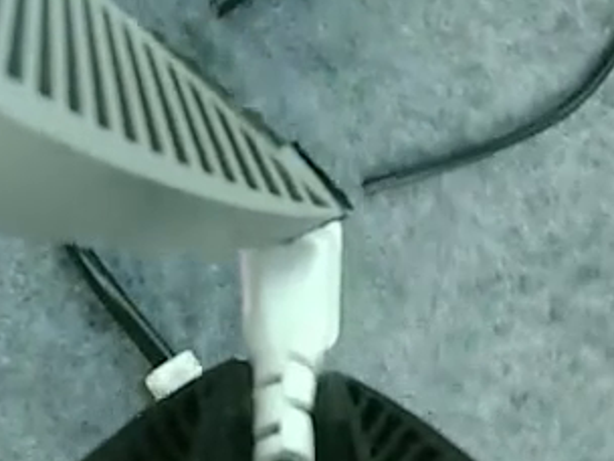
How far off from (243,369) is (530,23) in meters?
0.128

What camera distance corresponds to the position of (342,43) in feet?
0.704

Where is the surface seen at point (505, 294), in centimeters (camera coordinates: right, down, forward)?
(4.6, 1.5, 21.0)

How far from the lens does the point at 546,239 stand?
0.692 feet

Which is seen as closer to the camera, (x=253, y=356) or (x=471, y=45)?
(x=253, y=356)

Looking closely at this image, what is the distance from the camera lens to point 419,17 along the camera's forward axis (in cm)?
21.5

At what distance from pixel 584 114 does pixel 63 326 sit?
130 mm

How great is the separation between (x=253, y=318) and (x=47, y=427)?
0.321 feet

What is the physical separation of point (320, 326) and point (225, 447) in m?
0.023

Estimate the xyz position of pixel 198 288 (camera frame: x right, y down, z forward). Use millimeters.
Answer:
(-25, 13, 210)

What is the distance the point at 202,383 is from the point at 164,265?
0.298 feet

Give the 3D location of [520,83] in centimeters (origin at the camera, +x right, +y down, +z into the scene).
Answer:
(5.1, -3.5, 21.4)

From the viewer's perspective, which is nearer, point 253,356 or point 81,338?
point 253,356

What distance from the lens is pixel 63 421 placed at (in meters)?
0.207

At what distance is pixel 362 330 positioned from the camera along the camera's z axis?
20.9 cm

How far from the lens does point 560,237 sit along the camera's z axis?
0.211 metres

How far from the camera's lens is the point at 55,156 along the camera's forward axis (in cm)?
8.0

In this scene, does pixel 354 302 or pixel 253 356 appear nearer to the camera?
pixel 253 356

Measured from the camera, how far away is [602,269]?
210 millimetres

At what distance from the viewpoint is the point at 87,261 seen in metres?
0.207
